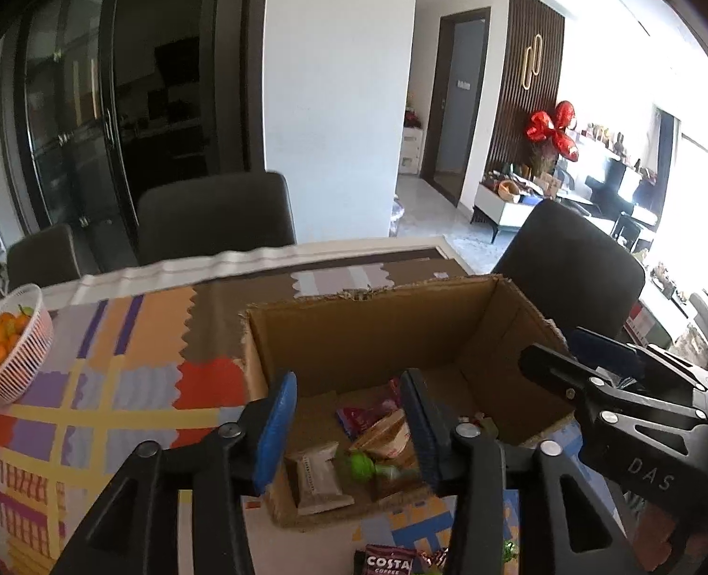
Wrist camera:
Question: For the spot at pixel (x=523, y=210) and the spot at pixel (x=306, y=186), how much farther from the camera is the first? Roughly is fine.
Answer: 0.74 m

Question: Could you estimate how far the spot at pixel (x=511, y=86) is from the camera? Roughly is fine.
Answer: 1.65 m

Question: camera to the spot at pixel (x=291, y=440) distance pls
Roughly is fine.
Answer: 0.26 m

Question: Quick one: the spot at pixel (x=219, y=503) nearer the lens than the spot at pixel (x=141, y=225)? Answer yes or no.
Answer: yes

Question: For this image, determine the depth of the spot at pixel (x=232, y=269). Roughly is fine.
Answer: 0.48 m

